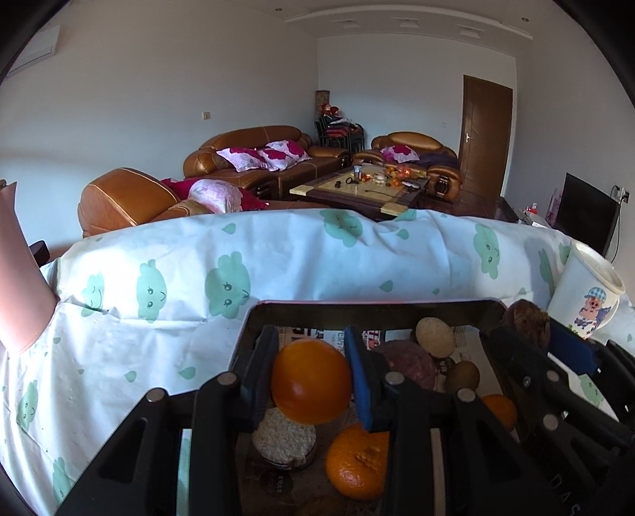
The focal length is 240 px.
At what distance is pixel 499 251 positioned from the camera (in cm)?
22.3

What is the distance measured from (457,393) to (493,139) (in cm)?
458.6

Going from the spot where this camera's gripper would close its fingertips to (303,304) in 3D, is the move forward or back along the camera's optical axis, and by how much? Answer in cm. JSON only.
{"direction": "forward", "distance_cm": 3.0}

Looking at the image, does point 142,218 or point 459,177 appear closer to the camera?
point 142,218

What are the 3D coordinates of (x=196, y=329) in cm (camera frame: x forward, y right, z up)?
(18.9, -9.8, -5.0)

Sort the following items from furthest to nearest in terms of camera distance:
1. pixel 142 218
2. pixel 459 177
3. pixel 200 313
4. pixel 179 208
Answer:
pixel 459 177, pixel 179 208, pixel 142 218, pixel 200 313

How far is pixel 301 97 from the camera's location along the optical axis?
3337 mm

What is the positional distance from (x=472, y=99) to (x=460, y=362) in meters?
4.533

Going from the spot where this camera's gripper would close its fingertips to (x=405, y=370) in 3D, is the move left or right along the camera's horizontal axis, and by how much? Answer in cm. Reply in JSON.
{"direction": "right", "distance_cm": 5.0}

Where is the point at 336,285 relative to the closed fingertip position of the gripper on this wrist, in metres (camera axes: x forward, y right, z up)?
(0.088, 0.024, 0.022)

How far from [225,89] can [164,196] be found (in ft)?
7.299

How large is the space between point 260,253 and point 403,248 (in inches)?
5.29

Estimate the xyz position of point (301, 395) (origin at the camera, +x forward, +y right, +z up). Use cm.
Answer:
(8.4, -0.4, -4.7)

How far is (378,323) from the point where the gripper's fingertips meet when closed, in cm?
6.7

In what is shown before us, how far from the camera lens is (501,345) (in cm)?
9.0

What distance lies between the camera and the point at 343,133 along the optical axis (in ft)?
11.139

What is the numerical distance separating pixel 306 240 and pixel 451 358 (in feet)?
0.537

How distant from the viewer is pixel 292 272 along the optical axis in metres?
0.220

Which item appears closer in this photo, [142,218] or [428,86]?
[142,218]

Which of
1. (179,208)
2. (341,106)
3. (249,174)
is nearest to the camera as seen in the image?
(179,208)

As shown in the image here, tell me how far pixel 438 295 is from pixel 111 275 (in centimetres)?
35.9

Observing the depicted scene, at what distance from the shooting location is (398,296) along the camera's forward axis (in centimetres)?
21.9

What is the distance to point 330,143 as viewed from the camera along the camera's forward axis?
3588 mm

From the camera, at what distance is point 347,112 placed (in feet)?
11.995

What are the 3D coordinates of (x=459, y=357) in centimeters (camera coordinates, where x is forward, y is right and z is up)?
(16.3, 12.2, -7.0)

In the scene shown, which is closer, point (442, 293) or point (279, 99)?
point (442, 293)

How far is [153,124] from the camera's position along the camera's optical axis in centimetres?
164.9
